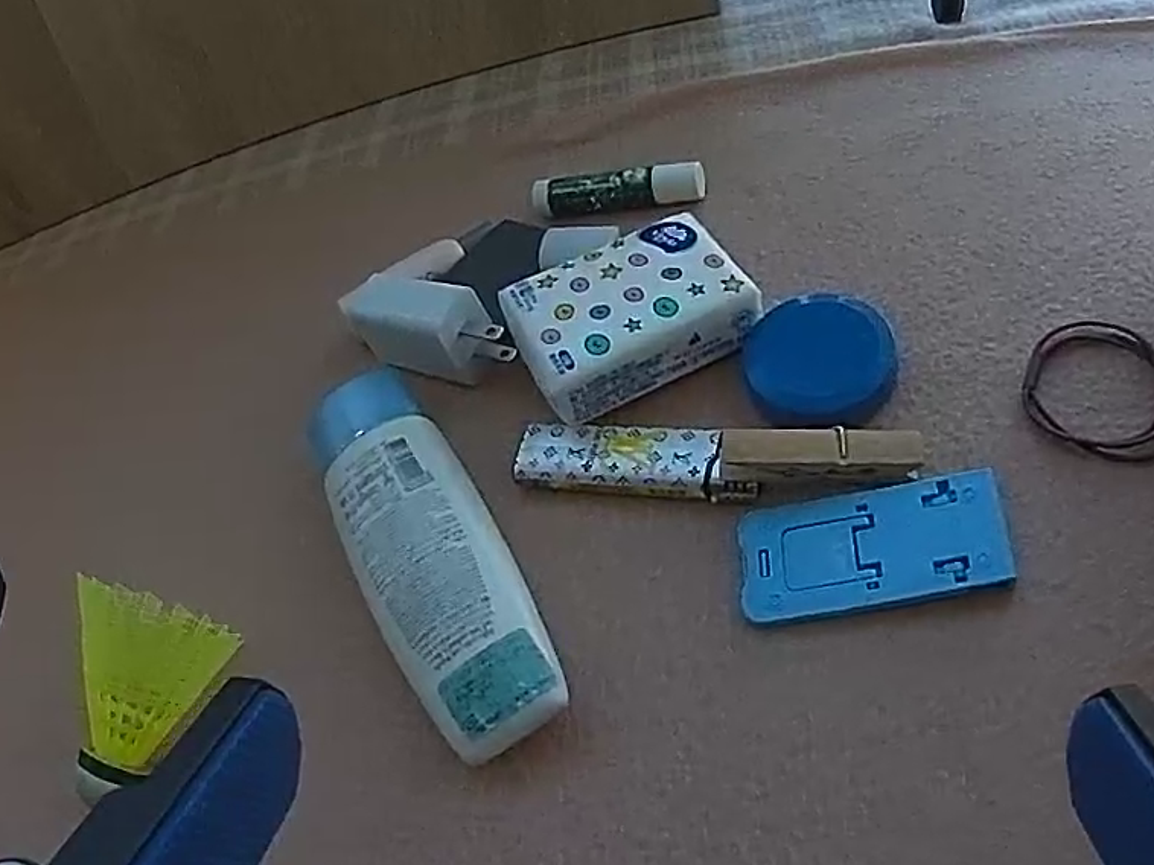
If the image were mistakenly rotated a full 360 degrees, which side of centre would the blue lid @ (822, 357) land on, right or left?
Right.
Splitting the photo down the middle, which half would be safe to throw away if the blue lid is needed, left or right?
Left.
